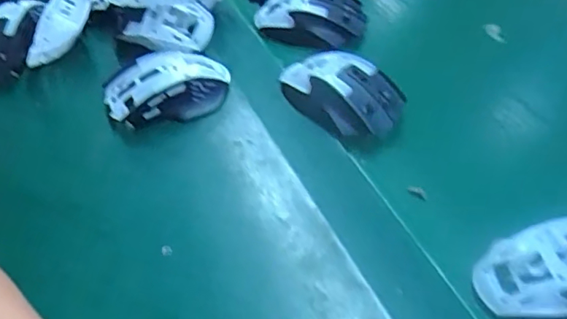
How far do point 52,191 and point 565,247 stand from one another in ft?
1.262

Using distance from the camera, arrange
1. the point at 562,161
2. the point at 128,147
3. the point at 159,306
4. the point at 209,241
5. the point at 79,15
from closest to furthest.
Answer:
the point at 159,306, the point at 209,241, the point at 128,147, the point at 79,15, the point at 562,161

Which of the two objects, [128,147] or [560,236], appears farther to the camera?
[128,147]

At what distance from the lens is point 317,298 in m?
0.366

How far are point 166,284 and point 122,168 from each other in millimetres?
118

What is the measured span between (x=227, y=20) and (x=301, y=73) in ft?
0.435

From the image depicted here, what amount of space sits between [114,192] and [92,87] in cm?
13.1

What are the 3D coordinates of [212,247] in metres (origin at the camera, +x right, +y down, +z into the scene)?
(-0.053, 0.065, 0.396)

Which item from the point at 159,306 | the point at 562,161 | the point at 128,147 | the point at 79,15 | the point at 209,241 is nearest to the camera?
the point at 159,306

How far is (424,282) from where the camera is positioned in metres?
0.382

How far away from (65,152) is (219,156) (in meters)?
0.137

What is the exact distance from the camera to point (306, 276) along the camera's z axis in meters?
0.377

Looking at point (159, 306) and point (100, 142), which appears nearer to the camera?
point (159, 306)

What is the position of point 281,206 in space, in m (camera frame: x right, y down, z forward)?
(-0.002, 0.037, 0.419)

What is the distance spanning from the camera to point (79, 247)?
1.297 feet

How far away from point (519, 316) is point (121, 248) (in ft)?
0.918

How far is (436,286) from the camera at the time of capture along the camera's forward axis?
0.381 metres

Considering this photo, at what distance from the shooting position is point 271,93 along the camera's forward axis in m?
0.503

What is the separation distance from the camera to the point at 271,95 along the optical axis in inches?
19.81

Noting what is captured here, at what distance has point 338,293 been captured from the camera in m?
0.369

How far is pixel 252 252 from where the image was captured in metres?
0.394

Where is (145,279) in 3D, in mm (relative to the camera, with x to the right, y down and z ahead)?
(-99, 86, 378)

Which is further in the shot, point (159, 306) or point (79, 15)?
point (79, 15)
